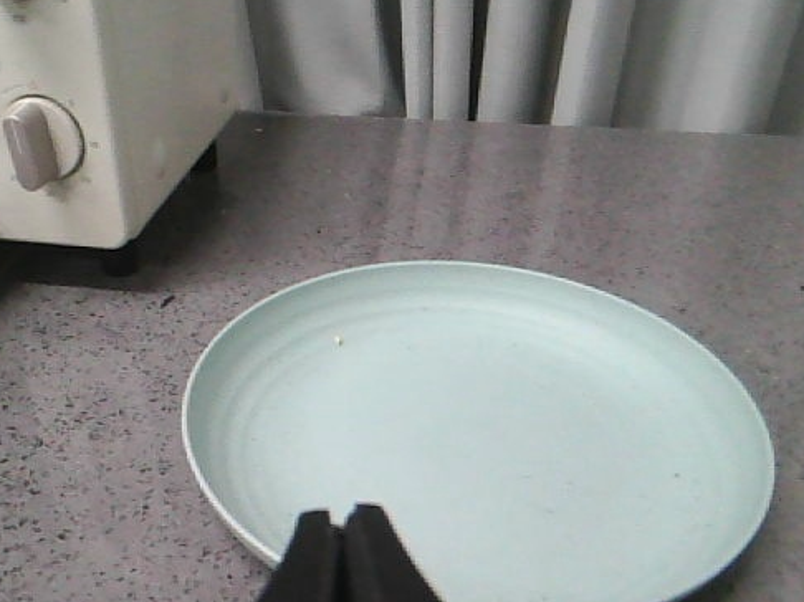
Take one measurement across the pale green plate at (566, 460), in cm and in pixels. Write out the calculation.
Physical span ≈ 19.4 cm
Edges: (211, 345), (749, 541)
Span in the image = √((749 − 211)² + (541 − 345)²) = 573 px
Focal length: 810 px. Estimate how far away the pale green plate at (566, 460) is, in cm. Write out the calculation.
Depth = focal length × physical span ÷ span in the image = 810 × 19.4 ÷ 573 = 27.4 cm
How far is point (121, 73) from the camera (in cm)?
34.7
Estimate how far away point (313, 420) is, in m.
0.31
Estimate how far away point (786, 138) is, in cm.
61.4
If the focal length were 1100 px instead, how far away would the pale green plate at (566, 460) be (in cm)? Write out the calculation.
Depth = focal length × physical span ÷ span in the image = 1100 × 19.4 ÷ 573 = 37.2 cm
